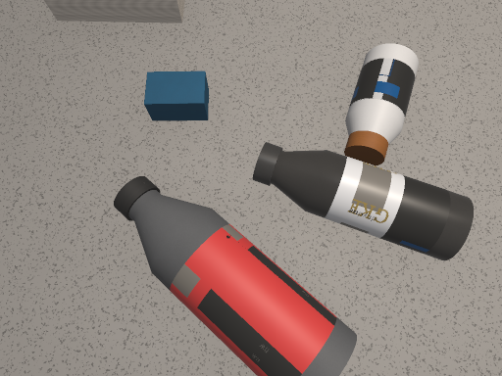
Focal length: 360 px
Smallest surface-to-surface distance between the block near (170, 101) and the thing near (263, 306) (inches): 2.5
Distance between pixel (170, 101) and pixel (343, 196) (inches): 6.0
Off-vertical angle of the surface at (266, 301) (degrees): 79
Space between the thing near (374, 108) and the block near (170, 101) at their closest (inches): 4.4
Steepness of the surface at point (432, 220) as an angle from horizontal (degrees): 22
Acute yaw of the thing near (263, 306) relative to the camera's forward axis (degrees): 48
